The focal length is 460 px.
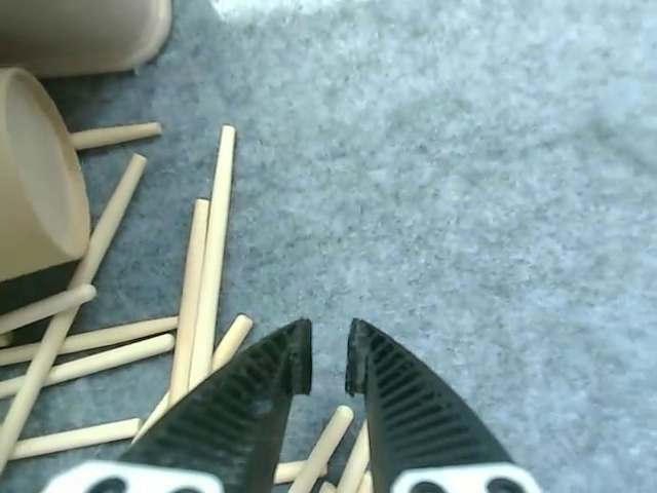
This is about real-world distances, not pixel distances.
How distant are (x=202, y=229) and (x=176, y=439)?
0.252 ft

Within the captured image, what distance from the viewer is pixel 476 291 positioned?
145 millimetres

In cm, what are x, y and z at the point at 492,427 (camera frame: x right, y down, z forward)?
(4.7, 5.6, 14.3)

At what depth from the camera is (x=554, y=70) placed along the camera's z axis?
146mm

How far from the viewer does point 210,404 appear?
0.092 meters

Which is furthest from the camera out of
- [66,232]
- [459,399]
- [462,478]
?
[66,232]

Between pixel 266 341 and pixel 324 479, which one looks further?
pixel 324 479

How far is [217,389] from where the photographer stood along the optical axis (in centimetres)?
9.7

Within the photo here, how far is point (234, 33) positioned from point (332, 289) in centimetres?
9.1

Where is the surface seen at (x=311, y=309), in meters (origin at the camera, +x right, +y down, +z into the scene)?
(-0.009, 0.020, 0.148)

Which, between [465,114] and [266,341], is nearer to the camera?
[266,341]

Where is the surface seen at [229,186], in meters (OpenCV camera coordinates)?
(-0.036, -0.020, 0.150)

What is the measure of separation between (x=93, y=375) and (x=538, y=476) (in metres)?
0.144

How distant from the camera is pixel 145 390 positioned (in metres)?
0.152

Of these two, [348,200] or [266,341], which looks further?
[348,200]

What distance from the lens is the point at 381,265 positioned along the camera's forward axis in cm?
14.7

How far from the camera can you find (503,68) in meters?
0.147

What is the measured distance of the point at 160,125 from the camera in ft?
0.509

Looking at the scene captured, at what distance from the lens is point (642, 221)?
5.56 inches

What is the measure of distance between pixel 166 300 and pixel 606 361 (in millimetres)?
139

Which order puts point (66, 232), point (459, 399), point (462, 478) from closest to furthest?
1. point (462, 478)
2. point (459, 399)
3. point (66, 232)

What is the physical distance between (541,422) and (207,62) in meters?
0.157

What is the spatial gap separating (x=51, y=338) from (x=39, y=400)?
0.024 meters
